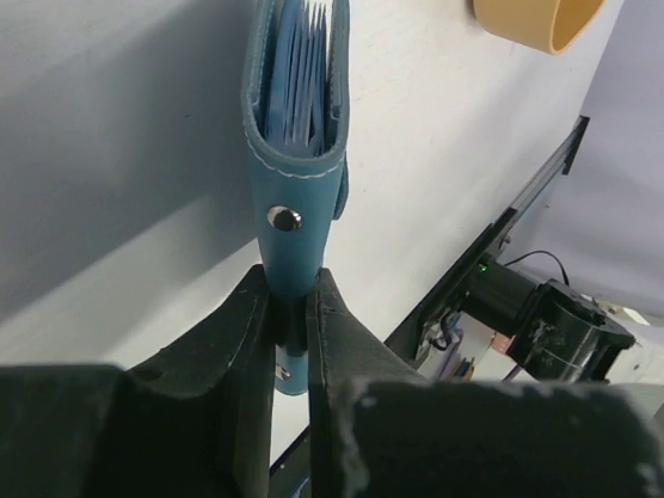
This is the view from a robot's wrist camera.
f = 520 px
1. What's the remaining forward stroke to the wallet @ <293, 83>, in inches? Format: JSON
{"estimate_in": 0.3}
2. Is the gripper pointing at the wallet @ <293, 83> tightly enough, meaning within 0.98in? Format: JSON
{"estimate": false}
